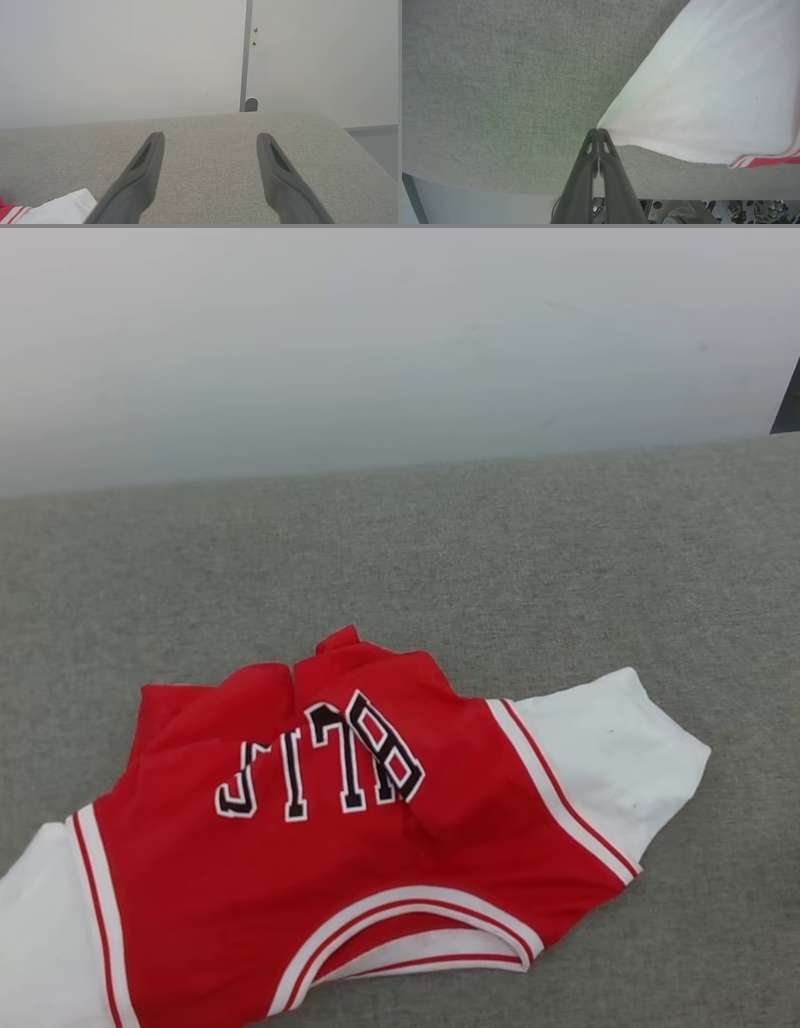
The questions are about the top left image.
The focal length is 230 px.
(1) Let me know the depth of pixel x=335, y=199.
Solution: It's about 32.2 cm away.
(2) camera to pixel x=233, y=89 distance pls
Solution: About 68.0 cm.
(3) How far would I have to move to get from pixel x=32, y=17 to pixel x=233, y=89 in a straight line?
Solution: The distance is about 52.0 cm.
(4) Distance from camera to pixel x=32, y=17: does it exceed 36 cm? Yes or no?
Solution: yes
